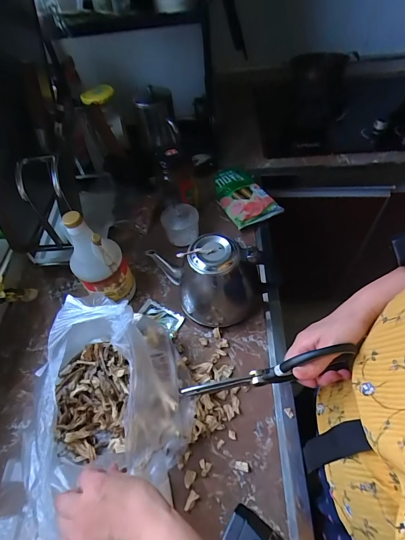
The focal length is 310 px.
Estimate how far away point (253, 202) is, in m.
0.73
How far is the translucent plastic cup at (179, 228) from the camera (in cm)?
67.7
